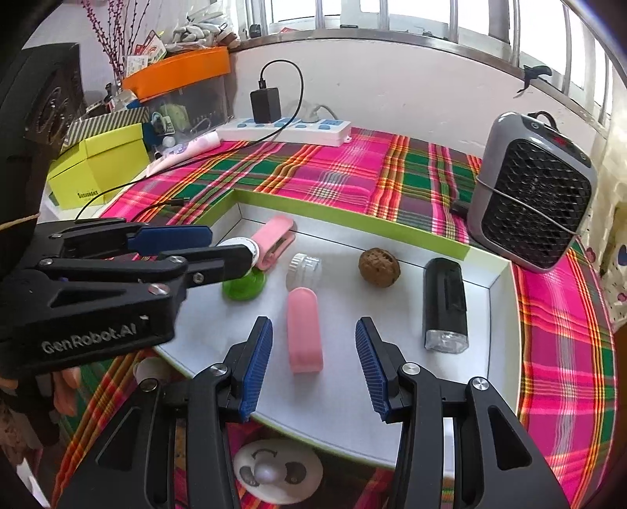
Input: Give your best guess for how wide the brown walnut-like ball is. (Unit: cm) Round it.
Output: 3 cm
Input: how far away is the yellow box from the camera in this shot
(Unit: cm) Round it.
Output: 31 cm
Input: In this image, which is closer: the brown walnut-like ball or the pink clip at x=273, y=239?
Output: the brown walnut-like ball
